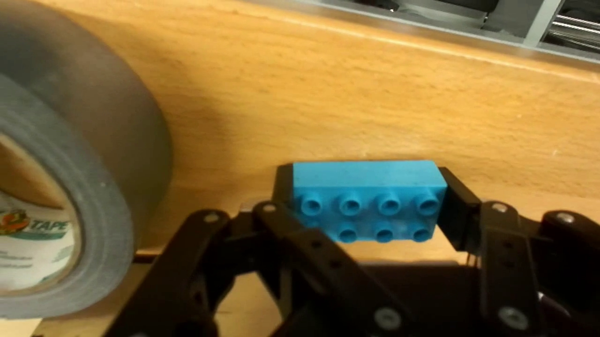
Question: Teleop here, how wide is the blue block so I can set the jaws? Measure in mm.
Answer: About 36 mm.

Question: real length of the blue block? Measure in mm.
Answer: About 66 mm.

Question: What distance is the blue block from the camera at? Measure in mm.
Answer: About 144 mm.

